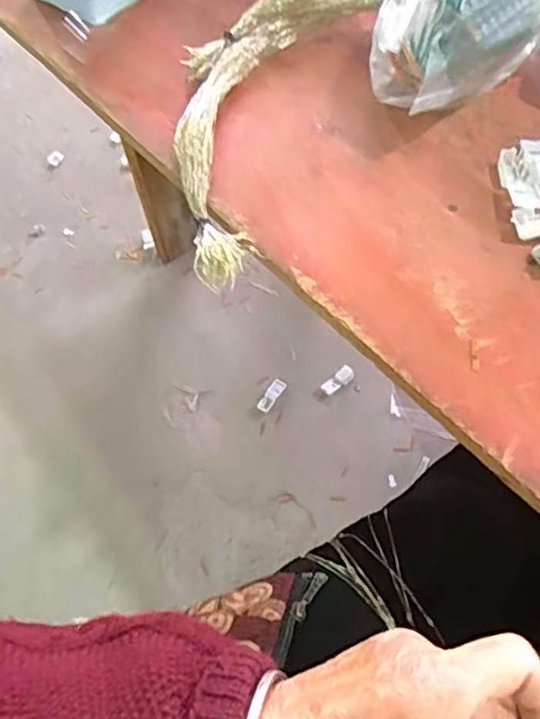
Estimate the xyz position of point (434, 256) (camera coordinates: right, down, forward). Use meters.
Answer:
(0.102, -0.064, 0.382)

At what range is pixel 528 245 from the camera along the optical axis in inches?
14.91

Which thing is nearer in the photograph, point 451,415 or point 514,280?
point 451,415

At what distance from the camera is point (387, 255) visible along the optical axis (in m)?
0.385

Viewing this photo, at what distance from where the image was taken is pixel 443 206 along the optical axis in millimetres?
403

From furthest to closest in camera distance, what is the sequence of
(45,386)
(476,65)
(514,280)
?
(45,386) > (476,65) > (514,280)

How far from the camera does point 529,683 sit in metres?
0.239

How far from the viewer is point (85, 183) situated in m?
1.201

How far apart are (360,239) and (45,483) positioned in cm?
68.4

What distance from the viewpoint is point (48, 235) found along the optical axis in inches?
45.54

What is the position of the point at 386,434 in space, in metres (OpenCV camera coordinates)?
(0.170, 0.109, 0.903)

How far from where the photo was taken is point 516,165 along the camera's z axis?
40.9 centimetres

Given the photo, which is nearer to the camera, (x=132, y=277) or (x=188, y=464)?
(x=188, y=464)

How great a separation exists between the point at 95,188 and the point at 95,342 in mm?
360

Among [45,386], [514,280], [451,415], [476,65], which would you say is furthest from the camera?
[45,386]

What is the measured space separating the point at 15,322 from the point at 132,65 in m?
0.665

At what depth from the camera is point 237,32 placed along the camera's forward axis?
0.481m

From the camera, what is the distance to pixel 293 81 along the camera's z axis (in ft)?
1.574

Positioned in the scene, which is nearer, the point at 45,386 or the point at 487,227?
the point at 487,227

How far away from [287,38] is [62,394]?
2.172 feet

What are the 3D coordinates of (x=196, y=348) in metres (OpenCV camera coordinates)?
(-0.119, -0.018, 0.992)

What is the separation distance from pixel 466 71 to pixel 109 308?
2.528ft

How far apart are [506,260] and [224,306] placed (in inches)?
27.23
